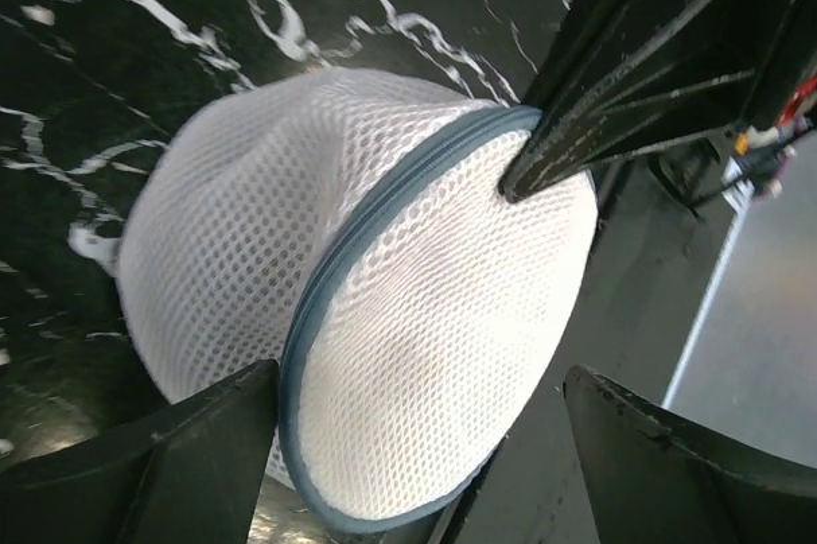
For the fingertips to be even with the laundry bag at pixel (323, 228), the arm must advance 0.025m.
Measured left/right from the fingertips, the laundry bag at pixel (323, 228) sits 0.027m to the left.
For alignment with the grey-blue zip tape at pixel (475, 129), the direction of travel is right.
The along-axis distance from the fingertips to the grey-blue zip tape at pixel (475, 129) works out to 0.046m.
